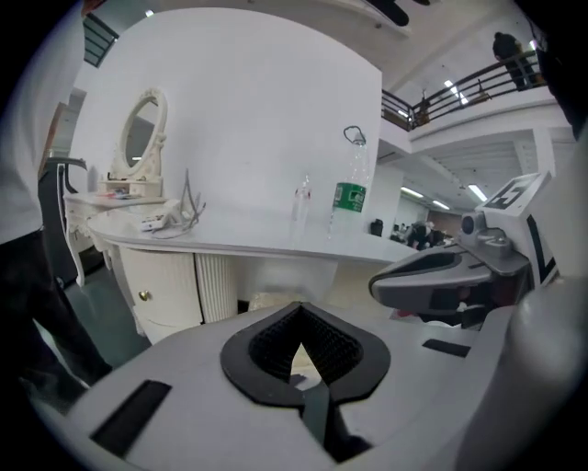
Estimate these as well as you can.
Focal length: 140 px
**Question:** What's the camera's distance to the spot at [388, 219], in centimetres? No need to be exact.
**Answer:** The camera is 363 cm from the spot at [388, 219].

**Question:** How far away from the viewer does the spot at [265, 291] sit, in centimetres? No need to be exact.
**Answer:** I'd estimate 95 cm.

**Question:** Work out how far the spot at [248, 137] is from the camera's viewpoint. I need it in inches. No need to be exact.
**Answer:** About 26 in.

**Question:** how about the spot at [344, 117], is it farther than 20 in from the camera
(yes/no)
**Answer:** Yes

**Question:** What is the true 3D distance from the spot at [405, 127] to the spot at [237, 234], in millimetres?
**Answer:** It comes to 3745 mm.

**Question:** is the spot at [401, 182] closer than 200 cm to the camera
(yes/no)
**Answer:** No

